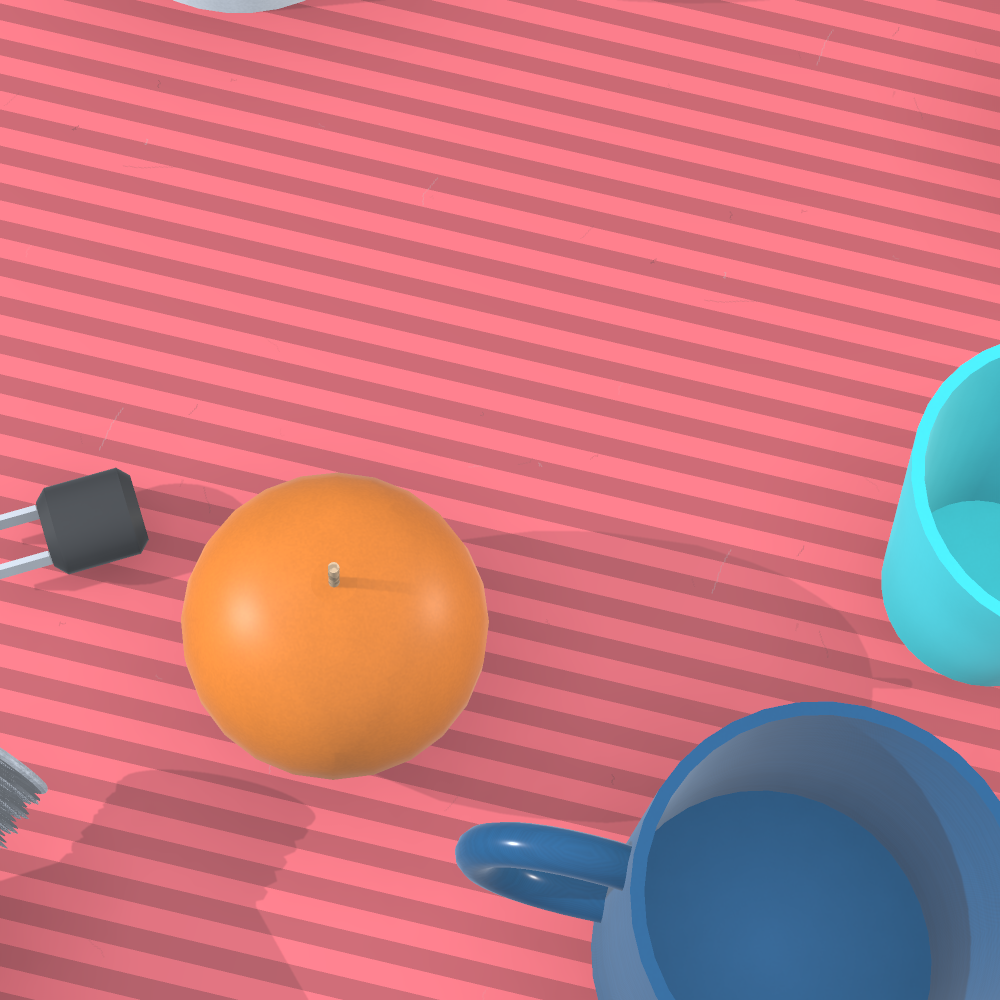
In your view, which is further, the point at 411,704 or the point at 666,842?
the point at 666,842

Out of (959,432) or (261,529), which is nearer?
(261,529)

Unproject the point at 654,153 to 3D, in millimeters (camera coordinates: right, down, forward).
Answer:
(43, -97, 586)

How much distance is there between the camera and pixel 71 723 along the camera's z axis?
0.52 metres

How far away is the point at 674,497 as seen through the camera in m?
0.55

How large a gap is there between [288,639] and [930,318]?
0.701ft

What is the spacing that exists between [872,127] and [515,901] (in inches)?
9.53

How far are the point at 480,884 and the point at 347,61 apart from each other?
242mm

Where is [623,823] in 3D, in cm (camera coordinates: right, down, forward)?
(3.1, 8.0, 51.9)

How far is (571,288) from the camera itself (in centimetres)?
57.0

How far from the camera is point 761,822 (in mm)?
517

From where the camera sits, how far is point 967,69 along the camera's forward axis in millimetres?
602

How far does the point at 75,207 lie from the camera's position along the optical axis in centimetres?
56.9

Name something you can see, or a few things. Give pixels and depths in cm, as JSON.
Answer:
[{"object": "charger", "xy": [82, 524], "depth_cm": 51.8}]

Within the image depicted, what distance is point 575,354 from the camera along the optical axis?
56.3cm

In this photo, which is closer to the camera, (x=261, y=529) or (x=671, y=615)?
(x=261, y=529)

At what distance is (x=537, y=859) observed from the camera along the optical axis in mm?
447
